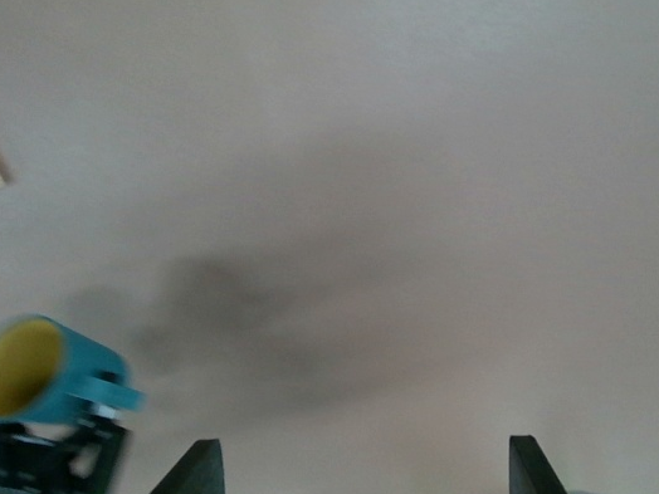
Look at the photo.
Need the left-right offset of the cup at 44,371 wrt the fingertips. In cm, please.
For the cup at 44,371: 26.3 centimeters to the left.
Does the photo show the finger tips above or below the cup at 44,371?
The finger tips appear below the cup at 44,371 in the photo.
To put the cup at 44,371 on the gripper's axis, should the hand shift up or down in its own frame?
For pointing at the cup at 44,371, the required vertical shift in the gripper's frame is down.
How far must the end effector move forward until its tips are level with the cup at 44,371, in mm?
The cup at 44,371: 210 millimeters.
